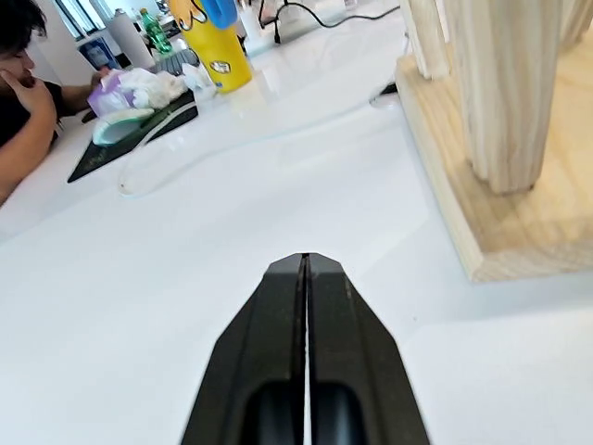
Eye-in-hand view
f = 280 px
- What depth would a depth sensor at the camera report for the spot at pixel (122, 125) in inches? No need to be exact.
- 20 inches
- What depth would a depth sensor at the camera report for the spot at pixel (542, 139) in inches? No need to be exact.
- 4 inches
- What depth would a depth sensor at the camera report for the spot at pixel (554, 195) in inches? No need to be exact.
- 5 inches
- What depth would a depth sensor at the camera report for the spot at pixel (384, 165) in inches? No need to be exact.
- 8 inches
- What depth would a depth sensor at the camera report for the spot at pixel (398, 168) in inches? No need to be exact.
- 8 inches
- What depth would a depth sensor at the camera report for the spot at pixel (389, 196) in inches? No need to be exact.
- 7 inches
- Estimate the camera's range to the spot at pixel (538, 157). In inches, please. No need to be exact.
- 4 inches
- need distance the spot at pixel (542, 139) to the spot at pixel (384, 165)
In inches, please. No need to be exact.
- 4 inches
